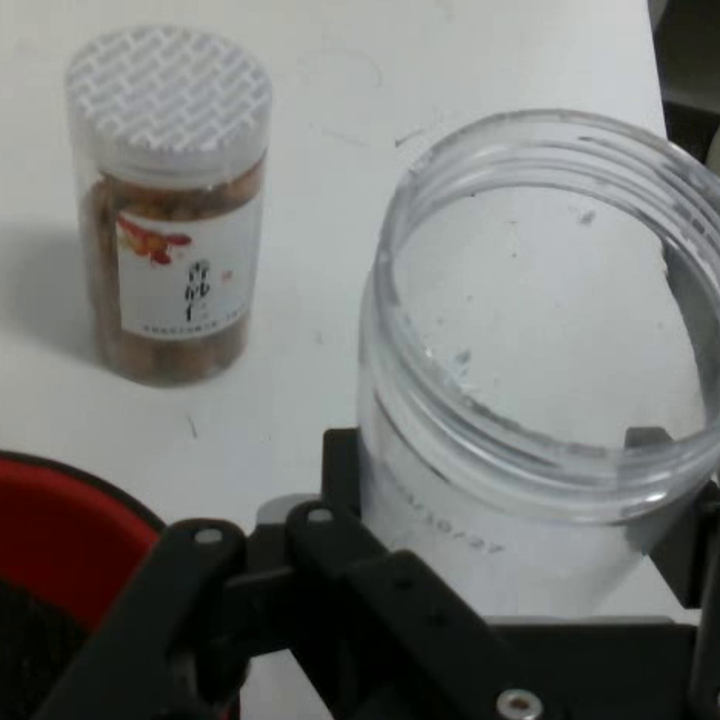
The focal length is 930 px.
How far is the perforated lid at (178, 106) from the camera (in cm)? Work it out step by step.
Physical span ~ 6.0 cm
Edge pixels: (70, 106), (270, 106)
Span in pixels = 270 - 70 = 200 px
Depth = focal length * physical span / span in pixels = 930 * 6.0 / 200 = 27.9 cm
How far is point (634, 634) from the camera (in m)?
0.119
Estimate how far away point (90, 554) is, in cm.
27.0
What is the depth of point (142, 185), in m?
0.284
